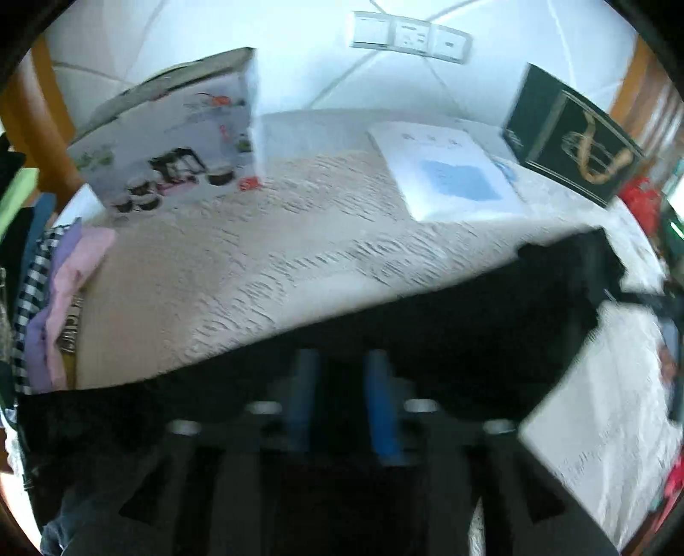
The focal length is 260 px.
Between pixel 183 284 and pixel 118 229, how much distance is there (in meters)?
0.14

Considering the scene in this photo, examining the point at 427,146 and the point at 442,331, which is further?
the point at 427,146

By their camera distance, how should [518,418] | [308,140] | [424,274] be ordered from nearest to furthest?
[518,418] < [424,274] < [308,140]

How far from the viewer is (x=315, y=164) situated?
281 millimetres

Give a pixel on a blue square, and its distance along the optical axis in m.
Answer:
(452,170), 0.287 m

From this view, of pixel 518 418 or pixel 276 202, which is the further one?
pixel 276 202

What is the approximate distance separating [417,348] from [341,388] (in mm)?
64

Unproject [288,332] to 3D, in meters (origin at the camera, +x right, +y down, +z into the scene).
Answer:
(-0.037, 0.033, 0.191)

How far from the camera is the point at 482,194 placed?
0.912ft

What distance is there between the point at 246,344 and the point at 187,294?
0.08m

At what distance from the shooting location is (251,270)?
0.22m

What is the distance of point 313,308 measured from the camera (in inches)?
8.06

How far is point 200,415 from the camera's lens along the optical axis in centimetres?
15.3

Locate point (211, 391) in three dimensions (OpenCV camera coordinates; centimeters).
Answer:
(-9.2, 7.4, 16.5)

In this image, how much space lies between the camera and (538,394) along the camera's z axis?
0.524 ft

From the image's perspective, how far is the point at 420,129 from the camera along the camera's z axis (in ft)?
1.10

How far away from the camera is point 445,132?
1.130ft

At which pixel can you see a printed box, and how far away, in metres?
(170, 141), 0.174 metres

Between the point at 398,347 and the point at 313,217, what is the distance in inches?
5.60
